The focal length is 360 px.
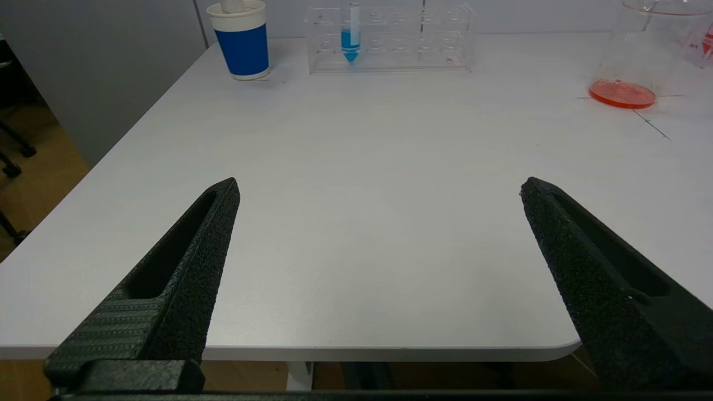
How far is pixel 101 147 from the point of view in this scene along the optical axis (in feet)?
2.981

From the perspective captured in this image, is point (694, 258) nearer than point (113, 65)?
Yes

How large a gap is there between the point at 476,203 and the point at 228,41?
1.301ft

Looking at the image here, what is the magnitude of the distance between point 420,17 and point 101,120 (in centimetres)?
76.4

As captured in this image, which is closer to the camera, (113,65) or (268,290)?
(268,290)

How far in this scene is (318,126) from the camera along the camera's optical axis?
41.5 centimetres

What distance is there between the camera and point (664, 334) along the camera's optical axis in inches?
2.54

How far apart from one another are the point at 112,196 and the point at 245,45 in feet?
0.897

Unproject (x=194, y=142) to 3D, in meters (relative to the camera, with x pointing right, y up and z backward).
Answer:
(-0.176, 0.061, -0.398)

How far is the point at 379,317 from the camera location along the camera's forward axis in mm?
229

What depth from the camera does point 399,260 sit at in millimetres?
262

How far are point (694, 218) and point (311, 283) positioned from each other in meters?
0.304

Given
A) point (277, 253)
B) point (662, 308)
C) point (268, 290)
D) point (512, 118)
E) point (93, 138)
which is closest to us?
point (662, 308)

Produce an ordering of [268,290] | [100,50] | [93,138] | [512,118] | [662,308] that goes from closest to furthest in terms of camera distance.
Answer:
[662,308] < [268,290] < [512,118] < [100,50] < [93,138]

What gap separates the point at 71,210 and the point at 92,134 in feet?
2.308

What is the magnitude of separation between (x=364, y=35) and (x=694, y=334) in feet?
1.766

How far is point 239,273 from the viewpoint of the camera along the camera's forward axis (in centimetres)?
26.0

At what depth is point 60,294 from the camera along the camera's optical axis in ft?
0.829

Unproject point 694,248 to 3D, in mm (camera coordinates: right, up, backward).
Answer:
(249, -37, -260)

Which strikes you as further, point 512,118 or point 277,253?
point 512,118

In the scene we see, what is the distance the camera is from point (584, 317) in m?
0.087

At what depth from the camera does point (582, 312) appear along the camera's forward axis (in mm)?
88

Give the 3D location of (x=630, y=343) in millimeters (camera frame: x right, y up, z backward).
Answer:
(56, -29, -72)
